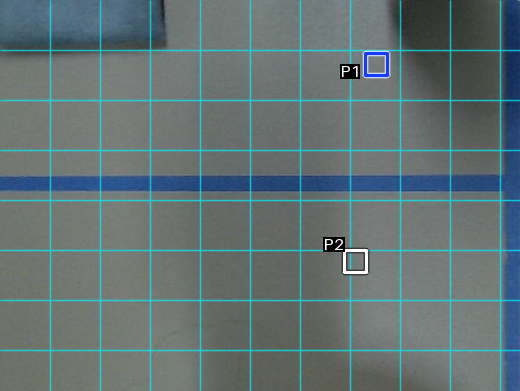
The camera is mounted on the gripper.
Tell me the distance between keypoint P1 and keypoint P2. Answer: roughly 124 mm
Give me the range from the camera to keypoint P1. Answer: About 348 mm from the camera.
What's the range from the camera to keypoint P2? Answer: I'd say 351 mm.
